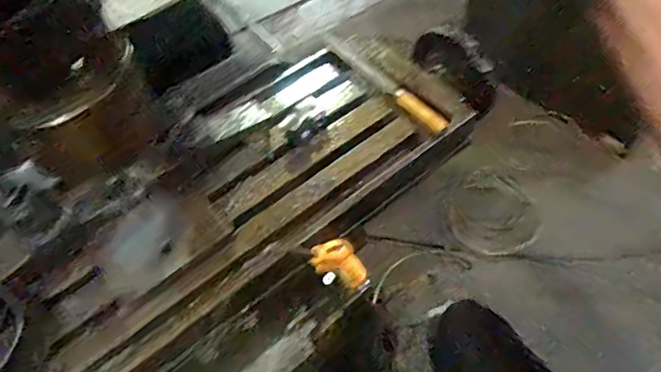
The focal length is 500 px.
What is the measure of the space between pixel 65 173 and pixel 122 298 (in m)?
0.14

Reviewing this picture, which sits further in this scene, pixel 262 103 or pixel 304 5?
pixel 304 5

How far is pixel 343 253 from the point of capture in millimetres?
556

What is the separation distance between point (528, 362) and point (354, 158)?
0.35 meters

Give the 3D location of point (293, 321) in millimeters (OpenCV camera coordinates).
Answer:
(-47, 172, 642)

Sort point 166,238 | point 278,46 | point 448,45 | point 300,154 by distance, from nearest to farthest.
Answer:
point 166,238, point 300,154, point 448,45, point 278,46

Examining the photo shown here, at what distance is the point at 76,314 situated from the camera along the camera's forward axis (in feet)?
1.64

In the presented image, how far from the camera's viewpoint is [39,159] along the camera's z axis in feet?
1.66

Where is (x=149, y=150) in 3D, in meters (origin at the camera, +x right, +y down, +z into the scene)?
(-0.198, -0.039, 0.550)

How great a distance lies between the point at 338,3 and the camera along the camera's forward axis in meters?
2.09

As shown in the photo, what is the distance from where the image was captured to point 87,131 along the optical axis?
52.5cm

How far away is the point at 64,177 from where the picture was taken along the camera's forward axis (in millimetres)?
515

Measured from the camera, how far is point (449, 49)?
745 mm

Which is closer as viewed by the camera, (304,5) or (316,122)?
(316,122)

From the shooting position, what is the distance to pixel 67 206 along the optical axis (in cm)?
51.4

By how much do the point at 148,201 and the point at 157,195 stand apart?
0.01 meters

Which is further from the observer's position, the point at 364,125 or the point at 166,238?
the point at 364,125

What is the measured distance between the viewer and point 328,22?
7.081 ft

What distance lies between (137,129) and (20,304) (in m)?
0.20

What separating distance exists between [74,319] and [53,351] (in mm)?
33

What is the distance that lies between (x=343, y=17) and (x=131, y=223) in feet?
5.75

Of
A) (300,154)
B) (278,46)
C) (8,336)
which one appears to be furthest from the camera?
(278,46)

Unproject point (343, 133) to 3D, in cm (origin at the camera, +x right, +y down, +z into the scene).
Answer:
(1.6, -6.5, 62.8)
